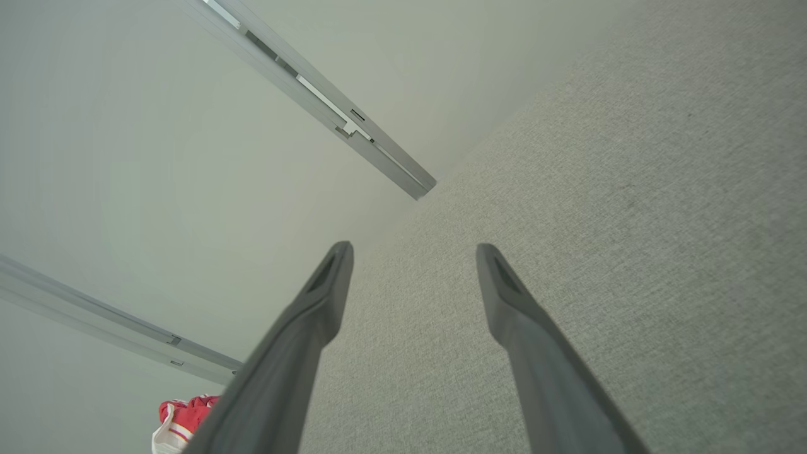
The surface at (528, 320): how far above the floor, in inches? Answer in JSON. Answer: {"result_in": 4.5}
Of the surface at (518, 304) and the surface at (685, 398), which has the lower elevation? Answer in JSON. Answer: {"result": "surface at (685, 398)"}
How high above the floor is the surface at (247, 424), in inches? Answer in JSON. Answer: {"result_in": 6.3}
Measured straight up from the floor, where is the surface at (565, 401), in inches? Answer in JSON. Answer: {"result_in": 4.6}
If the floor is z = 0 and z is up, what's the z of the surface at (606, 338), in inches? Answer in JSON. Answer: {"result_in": 0.0}
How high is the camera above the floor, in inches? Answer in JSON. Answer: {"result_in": 7.2}
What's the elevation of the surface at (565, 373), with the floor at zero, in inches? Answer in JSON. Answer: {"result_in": 4.6}
